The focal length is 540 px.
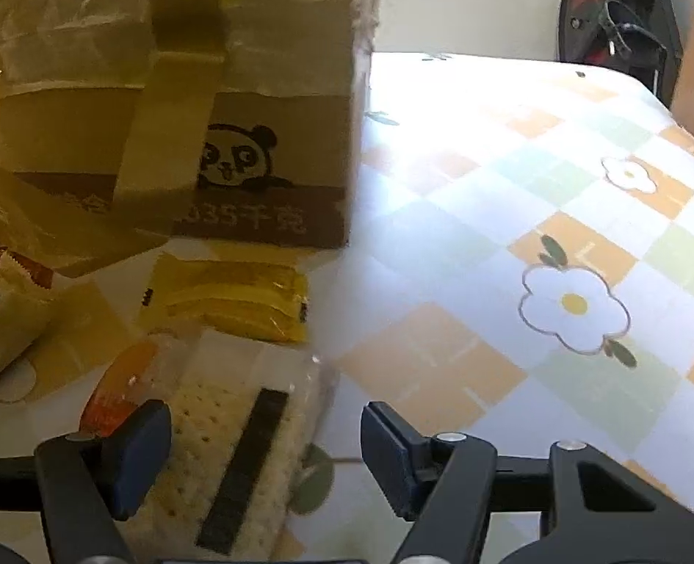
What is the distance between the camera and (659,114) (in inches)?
16.18

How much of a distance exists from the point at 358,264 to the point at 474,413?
9.2cm

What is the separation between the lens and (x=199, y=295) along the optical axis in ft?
0.71

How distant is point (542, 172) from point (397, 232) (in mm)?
118

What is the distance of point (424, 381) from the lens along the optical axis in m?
0.21

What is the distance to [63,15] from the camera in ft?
0.60

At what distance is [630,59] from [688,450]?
82.9 centimetres

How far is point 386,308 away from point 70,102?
16.8 cm

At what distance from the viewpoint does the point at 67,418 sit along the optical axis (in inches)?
7.40

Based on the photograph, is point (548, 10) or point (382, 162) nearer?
point (382, 162)

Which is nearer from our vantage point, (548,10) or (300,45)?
(300,45)

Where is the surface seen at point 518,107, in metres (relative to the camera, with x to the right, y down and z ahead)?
(0.134, -0.130, 0.390)

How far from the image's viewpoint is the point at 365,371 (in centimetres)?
21.3

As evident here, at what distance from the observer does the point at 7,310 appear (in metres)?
0.19

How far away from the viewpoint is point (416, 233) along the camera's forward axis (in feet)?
0.90

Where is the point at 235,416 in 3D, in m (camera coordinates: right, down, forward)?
(-0.035, 0.043, 0.167)

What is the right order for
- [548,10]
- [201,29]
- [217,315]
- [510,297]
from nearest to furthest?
[201,29] → [217,315] → [510,297] → [548,10]

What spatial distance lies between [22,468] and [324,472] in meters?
0.12

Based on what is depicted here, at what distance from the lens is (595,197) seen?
0.31 meters

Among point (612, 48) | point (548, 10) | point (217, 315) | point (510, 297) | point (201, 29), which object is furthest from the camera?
point (548, 10)

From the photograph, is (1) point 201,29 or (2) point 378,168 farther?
(2) point 378,168

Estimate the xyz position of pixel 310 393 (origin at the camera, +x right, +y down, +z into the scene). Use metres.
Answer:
(-0.012, 0.037, 0.182)

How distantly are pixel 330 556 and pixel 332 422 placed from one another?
0.168 ft
